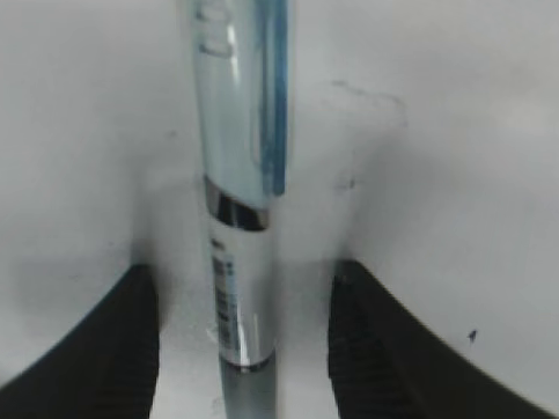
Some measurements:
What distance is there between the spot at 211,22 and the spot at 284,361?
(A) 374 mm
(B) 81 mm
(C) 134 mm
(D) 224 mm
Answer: B
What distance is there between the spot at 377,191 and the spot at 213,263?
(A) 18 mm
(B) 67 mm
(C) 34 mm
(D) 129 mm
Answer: C
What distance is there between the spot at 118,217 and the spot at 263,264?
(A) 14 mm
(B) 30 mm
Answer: B
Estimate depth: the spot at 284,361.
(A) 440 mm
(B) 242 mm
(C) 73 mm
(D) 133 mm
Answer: D
